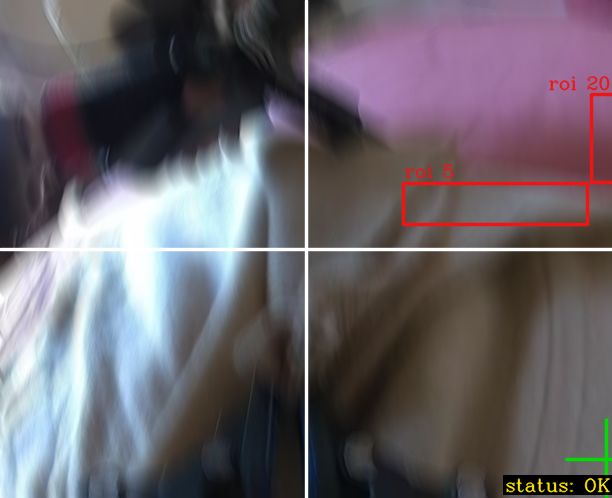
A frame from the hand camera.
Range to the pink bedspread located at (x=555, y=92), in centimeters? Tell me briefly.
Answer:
The depth is 27.5 cm.
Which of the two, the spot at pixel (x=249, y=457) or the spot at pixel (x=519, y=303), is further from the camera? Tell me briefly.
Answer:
The spot at pixel (x=519, y=303), I'd say.
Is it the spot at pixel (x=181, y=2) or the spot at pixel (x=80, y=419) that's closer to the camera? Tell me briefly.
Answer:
The spot at pixel (x=80, y=419) is in front.
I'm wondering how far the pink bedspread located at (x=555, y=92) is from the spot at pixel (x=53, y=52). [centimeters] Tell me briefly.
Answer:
Best guess: 238.7 cm.
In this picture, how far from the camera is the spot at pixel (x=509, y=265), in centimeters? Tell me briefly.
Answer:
Roughly 14.4 cm.
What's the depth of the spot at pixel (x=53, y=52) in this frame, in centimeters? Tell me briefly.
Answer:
About 157.1 cm.
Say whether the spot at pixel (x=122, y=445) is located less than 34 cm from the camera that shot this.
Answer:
yes
